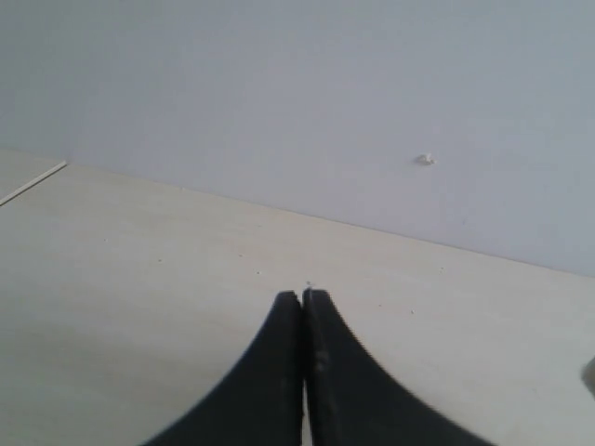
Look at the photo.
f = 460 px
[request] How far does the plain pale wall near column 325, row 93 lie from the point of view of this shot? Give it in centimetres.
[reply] approx. 61 cm
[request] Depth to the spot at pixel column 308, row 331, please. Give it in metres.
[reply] approx. 0.09 m
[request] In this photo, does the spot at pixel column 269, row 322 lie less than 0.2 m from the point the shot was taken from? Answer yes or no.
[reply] yes
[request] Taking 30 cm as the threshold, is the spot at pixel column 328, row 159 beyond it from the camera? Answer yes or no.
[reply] yes
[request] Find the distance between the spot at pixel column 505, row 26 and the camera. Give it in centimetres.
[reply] approx. 55 cm
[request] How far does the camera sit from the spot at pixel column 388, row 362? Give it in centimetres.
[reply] approx. 43 cm
